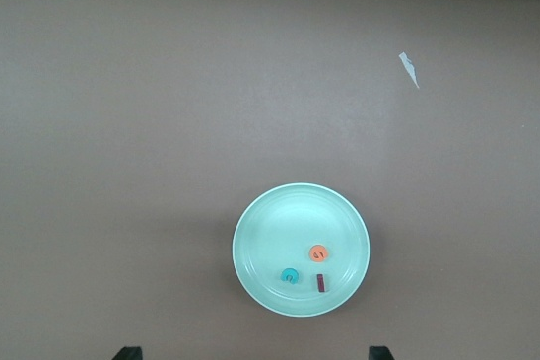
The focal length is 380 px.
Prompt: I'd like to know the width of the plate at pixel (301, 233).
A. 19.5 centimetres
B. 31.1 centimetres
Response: A

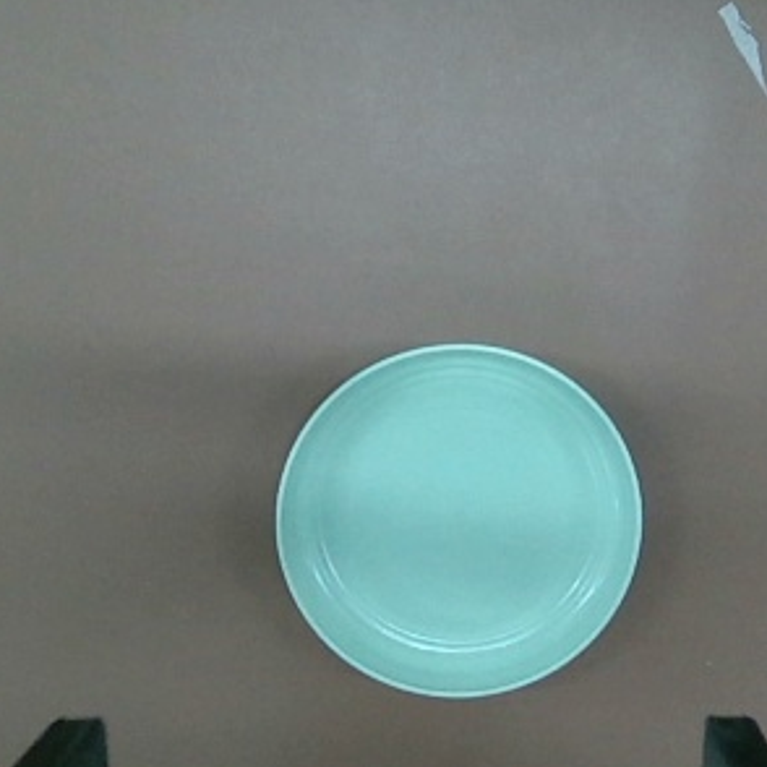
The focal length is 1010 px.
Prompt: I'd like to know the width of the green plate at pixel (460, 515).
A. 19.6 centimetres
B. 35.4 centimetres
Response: A

